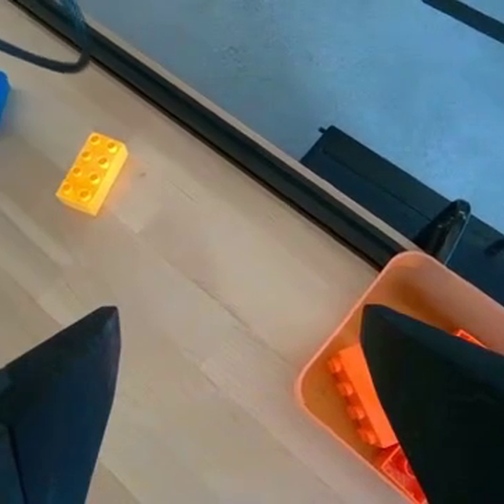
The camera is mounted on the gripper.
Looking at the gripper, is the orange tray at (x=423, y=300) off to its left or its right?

Right.

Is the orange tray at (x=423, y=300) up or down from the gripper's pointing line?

Down.

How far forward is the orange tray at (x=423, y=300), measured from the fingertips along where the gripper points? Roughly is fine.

Approx. 199 mm.

